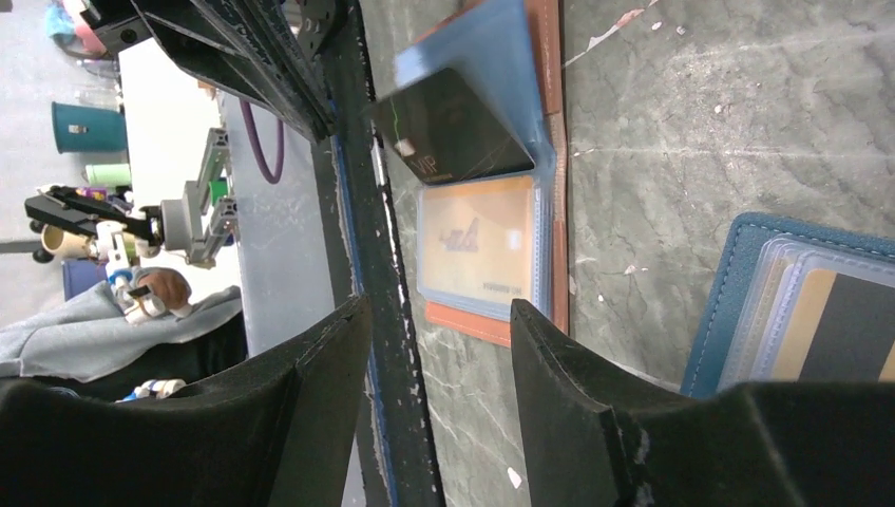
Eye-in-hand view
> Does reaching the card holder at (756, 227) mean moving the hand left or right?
right
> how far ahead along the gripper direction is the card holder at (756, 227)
5 mm
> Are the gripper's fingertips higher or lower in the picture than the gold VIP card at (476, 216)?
lower
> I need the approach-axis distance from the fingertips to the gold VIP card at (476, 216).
68 mm
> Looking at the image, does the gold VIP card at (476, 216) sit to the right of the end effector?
yes
